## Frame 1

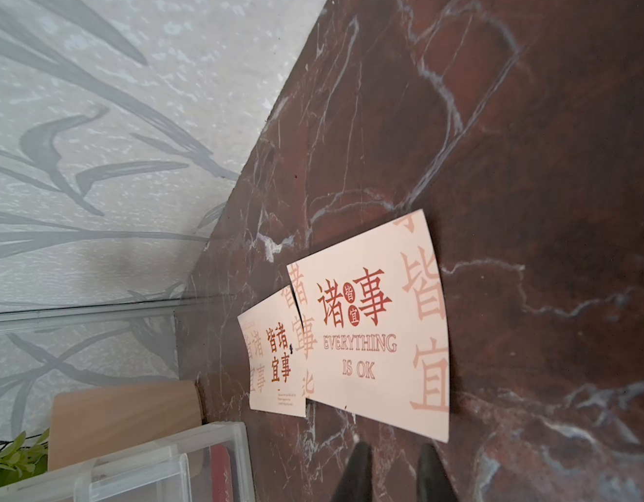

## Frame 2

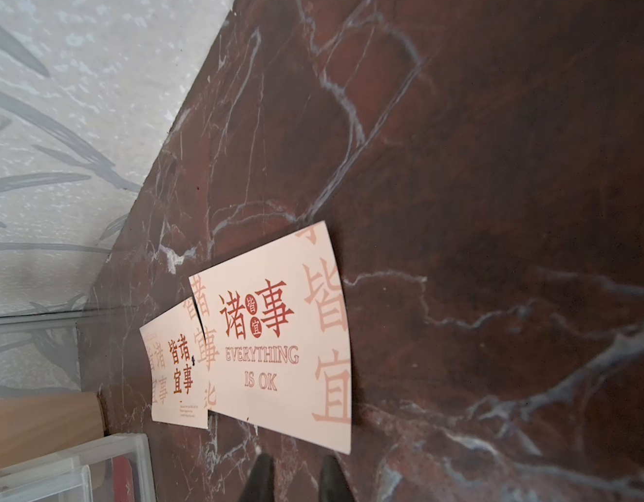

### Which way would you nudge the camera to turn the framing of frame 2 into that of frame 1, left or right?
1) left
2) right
1

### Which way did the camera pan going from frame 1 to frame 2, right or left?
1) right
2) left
1

